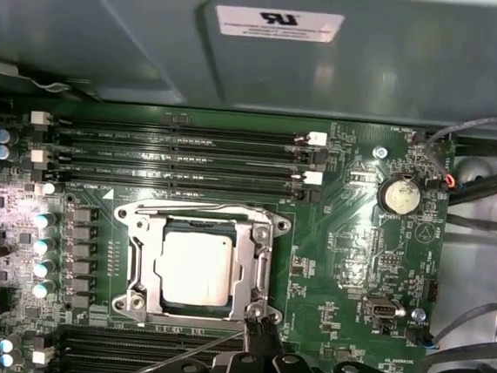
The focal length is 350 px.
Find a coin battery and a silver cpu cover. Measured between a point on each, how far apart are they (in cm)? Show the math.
Coin battery: at (399, 195), depth ≈ 19.5 cm
Silver cpu cover: at (261, 261), depth ≈ 19.8 cm
Offset in the image plane ≈ 8.7 cm
Depth offset = 19.8 − 19.5 = 0.3 cm
Distance = √(offset in the image plane² + depth offset²) = √(8.7² + 0.3²) = 8.7 cm
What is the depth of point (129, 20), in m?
0.09
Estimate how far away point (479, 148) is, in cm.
21.2
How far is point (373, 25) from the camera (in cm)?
8.3
